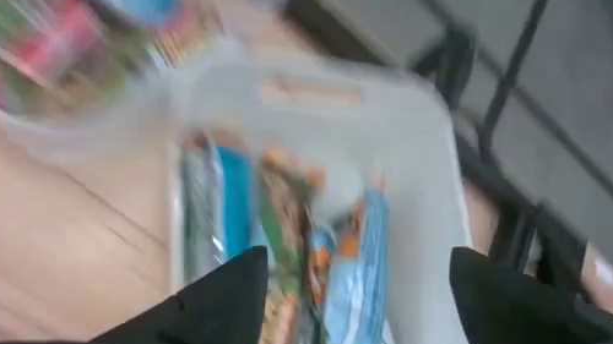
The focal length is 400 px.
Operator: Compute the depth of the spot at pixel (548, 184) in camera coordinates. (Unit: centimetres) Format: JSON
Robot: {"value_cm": 174.1}
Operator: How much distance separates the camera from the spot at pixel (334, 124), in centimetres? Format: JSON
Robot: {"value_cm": 21.6}
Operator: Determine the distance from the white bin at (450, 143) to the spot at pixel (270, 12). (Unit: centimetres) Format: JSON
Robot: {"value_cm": 15.3}
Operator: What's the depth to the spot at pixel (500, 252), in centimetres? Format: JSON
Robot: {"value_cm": 30.0}
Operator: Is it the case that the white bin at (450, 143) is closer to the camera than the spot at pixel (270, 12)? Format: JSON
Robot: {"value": true}
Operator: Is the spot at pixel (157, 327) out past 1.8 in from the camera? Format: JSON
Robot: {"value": true}
